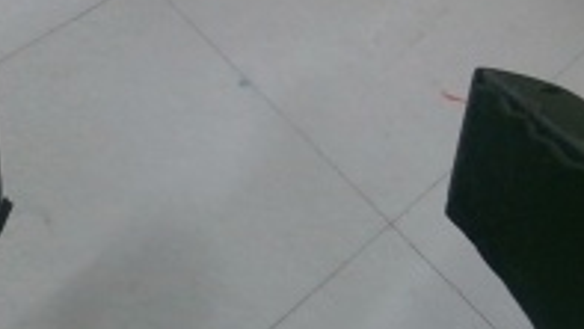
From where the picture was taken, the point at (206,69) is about 0.164 meters away.
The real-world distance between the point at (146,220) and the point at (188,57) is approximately 0.047 meters.
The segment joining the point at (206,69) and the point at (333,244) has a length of 0.055 meters.
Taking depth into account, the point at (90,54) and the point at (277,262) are 0.071 meters apart.
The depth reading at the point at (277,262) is 0.145 meters.
